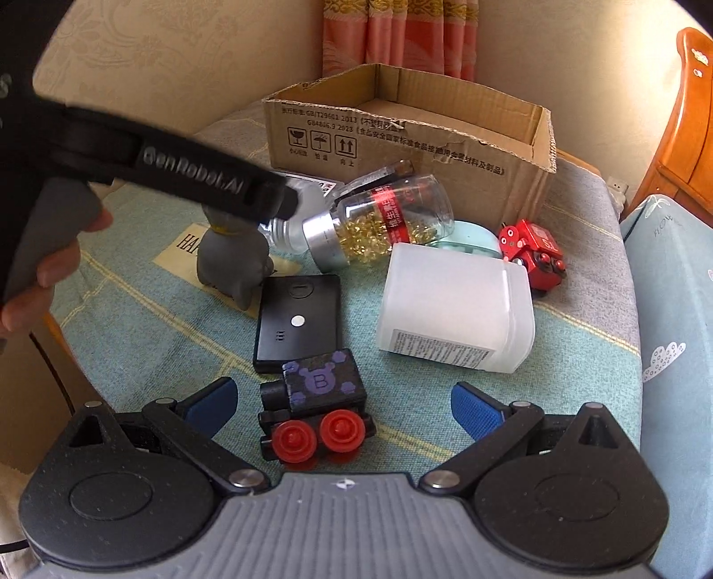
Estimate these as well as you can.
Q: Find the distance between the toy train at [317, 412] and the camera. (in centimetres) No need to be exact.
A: 14
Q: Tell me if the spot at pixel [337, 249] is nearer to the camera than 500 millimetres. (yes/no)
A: Yes.
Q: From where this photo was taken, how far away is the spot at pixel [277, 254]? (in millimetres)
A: 242
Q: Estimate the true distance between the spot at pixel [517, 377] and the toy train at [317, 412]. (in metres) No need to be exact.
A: 0.12
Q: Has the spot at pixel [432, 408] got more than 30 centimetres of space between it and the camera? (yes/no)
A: No.
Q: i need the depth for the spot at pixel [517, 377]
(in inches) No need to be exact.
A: 7
